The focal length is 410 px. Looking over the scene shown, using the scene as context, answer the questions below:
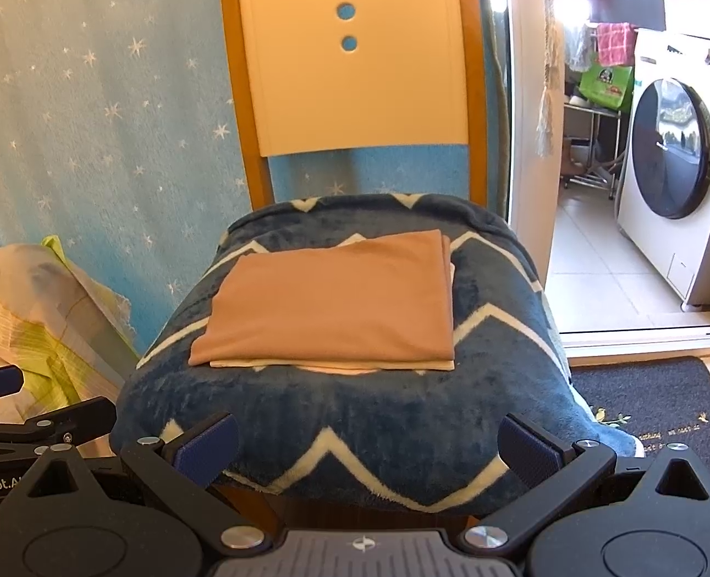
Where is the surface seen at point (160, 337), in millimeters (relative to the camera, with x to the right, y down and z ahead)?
(-234, 55, 451)

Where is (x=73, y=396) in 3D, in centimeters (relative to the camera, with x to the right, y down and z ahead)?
(-46.0, 16.3, 53.6)

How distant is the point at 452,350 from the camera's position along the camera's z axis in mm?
345

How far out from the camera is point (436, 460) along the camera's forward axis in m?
0.291

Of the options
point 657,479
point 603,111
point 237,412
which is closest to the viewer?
point 657,479

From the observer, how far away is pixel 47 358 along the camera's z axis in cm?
51.9

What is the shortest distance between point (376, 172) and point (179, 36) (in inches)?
16.83

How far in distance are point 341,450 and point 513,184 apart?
50.3 centimetres

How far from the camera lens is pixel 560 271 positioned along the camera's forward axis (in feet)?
4.226

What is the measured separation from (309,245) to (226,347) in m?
0.215

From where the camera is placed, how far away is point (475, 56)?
1.619 feet

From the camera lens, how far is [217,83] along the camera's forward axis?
2.019 ft

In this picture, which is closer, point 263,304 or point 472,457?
point 472,457

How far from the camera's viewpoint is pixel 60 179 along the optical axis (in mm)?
617

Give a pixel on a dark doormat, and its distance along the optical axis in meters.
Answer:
(661, 408), 0.734 meters

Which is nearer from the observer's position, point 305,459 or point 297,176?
point 305,459

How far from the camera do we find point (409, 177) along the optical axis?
0.682 m

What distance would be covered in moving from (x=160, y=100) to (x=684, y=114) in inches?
53.43
